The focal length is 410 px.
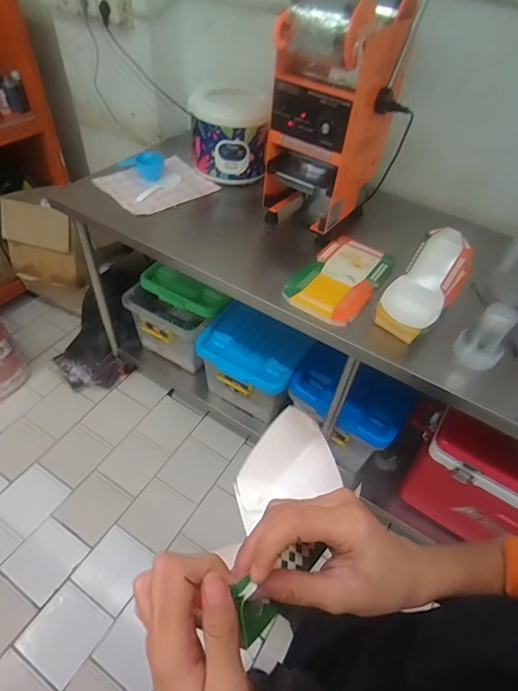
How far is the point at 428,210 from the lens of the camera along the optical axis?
46.81 inches

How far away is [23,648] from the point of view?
3.914ft

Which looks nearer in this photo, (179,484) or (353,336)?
(353,336)

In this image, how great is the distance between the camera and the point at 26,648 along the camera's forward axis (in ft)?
3.922

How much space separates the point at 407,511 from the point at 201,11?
6.189 feet

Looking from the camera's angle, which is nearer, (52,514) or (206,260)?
(206,260)

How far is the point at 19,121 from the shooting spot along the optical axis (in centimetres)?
178.0

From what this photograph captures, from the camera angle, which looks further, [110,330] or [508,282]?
[110,330]

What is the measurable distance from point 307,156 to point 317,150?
48 millimetres

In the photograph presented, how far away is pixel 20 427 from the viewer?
5.431 feet

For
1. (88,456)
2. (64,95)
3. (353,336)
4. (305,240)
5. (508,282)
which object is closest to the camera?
(353,336)

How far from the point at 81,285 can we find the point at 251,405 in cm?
89.5

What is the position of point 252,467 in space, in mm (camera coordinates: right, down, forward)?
(-7, 133, 447)

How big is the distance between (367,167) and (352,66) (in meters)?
0.326

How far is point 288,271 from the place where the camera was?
1.164 m

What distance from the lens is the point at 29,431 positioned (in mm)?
1644

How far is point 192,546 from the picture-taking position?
1384 millimetres

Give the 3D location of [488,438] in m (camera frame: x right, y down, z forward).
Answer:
(0.603, 0.246, 1.082)

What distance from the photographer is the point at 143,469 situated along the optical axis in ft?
5.070

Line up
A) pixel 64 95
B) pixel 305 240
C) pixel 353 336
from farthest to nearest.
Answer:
pixel 64 95 → pixel 305 240 → pixel 353 336

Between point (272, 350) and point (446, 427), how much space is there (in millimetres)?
571

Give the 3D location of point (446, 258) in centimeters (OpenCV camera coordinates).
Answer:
(40.1, -18.5, 87.9)

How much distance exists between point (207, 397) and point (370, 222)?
2.769 feet
